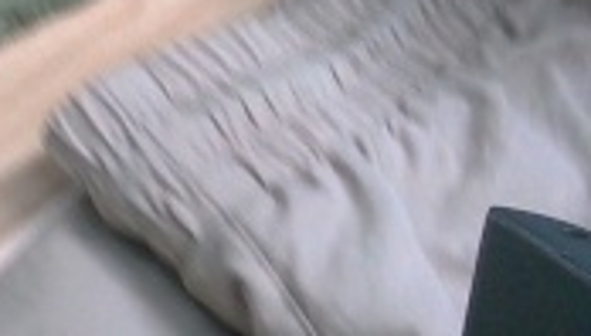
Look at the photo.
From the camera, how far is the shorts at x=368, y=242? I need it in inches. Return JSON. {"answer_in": 6.9}
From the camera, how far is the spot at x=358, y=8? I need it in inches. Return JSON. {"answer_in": 9.9}
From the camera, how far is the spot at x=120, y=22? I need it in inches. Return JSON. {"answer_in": 9.9}
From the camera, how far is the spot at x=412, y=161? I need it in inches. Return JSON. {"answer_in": 8.4}
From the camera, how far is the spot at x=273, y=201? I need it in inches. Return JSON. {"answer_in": 6.8}
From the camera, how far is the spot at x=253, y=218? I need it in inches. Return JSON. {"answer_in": 6.6}
